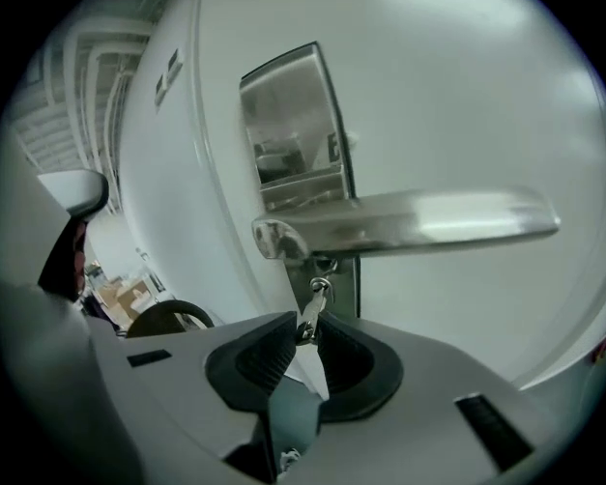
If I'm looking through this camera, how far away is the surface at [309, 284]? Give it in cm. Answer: The surface at [309, 284] sits about 13.8 cm away.
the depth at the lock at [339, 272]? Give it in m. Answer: 0.122 m.
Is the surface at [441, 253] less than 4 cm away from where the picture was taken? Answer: No.
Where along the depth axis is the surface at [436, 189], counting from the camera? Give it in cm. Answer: The camera is 7.6 cm from the surface at [436, 189].
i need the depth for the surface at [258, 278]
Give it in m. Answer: Estimated at 0.180 m.
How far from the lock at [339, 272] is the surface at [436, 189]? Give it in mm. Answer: Estimated: 99 mm.
